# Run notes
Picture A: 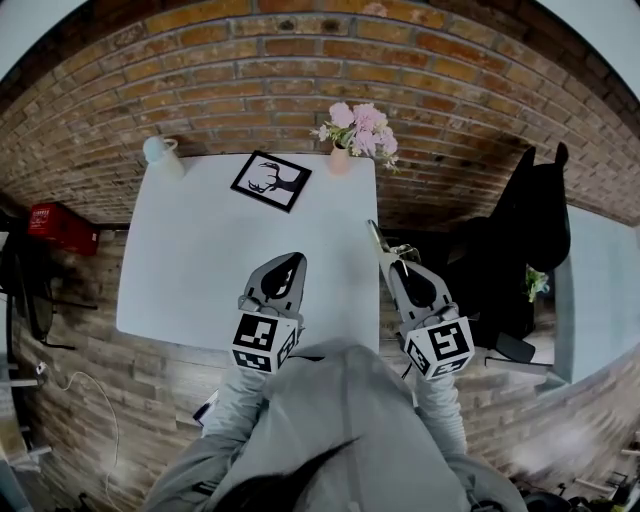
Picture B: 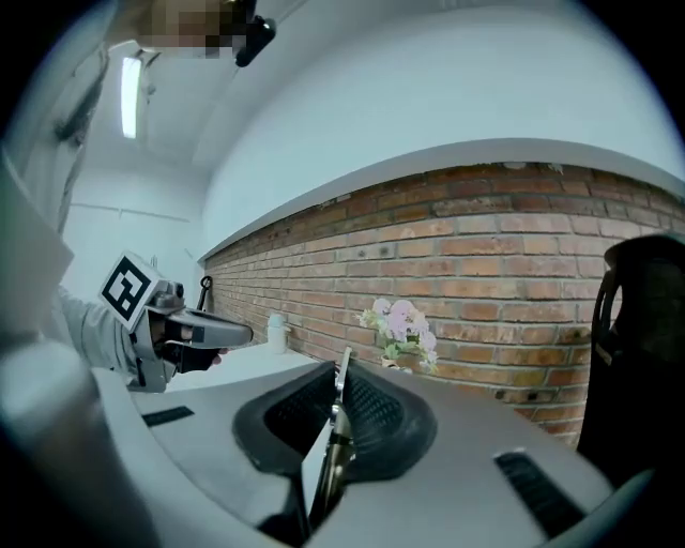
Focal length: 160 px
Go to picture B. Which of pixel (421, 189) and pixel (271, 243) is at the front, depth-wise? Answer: pixel (421, 189)
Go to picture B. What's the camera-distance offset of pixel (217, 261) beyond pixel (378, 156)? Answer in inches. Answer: 49.9 in
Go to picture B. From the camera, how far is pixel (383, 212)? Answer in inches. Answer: 20.5 in
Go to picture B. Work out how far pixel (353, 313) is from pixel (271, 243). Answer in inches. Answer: 26.2 in
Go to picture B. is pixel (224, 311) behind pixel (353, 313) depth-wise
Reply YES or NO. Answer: YES
